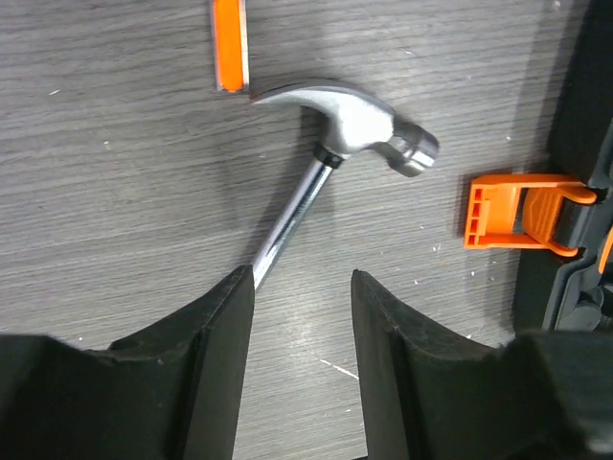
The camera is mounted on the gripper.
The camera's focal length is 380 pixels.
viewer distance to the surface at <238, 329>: 11 cm.
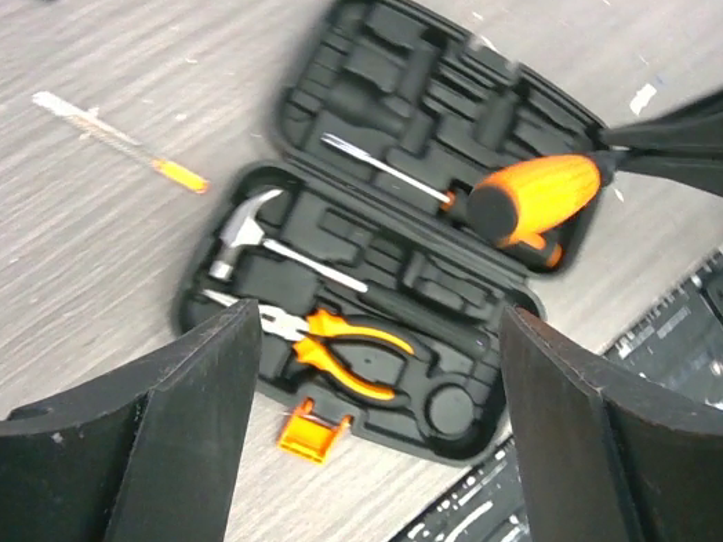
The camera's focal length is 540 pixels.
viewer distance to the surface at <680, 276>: 47 cm.
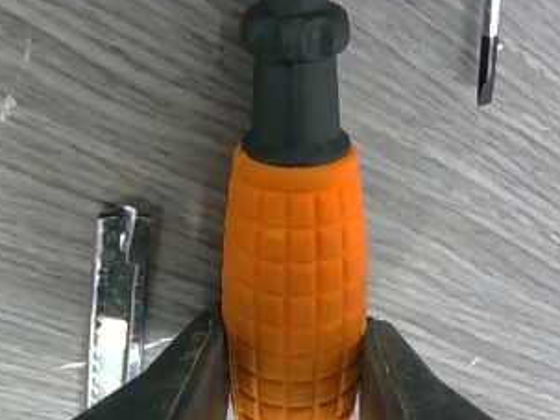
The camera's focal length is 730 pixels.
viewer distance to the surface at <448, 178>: 15 cm.
